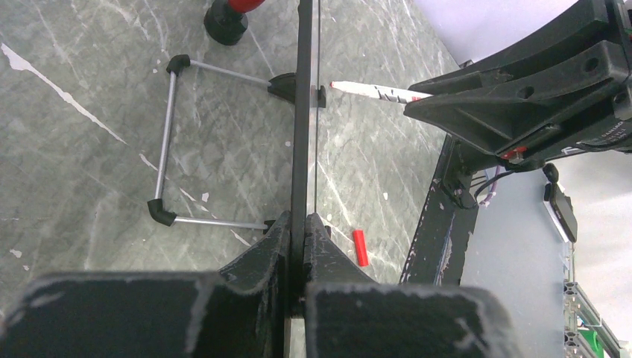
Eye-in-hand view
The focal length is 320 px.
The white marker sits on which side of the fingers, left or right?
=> right
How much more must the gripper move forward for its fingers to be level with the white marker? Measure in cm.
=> 12.0 centimeters
